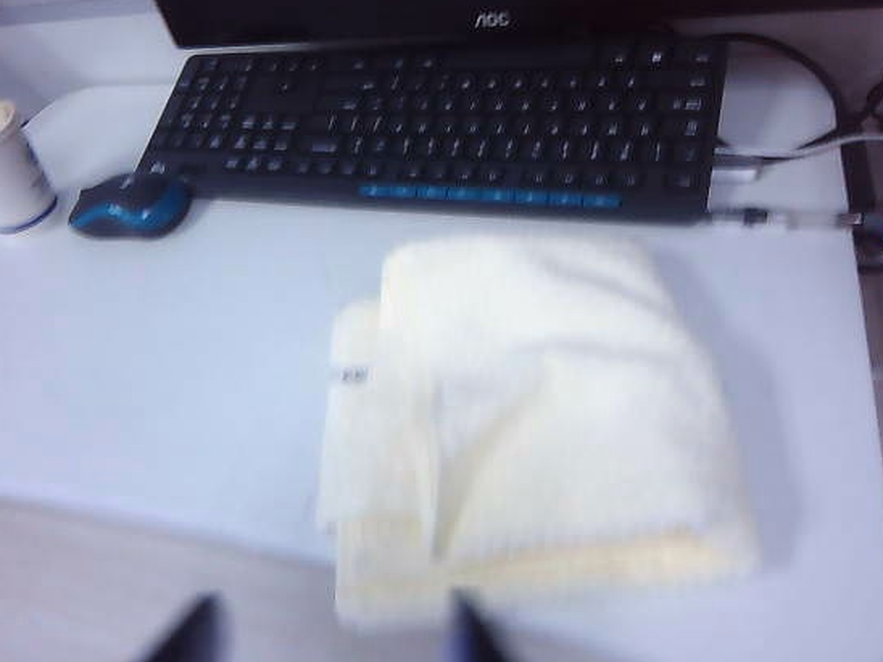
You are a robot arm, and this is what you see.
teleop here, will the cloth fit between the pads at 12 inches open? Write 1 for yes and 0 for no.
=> 1
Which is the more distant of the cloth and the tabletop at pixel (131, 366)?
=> The tabletop.
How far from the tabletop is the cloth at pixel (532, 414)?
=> 10.9 inches.
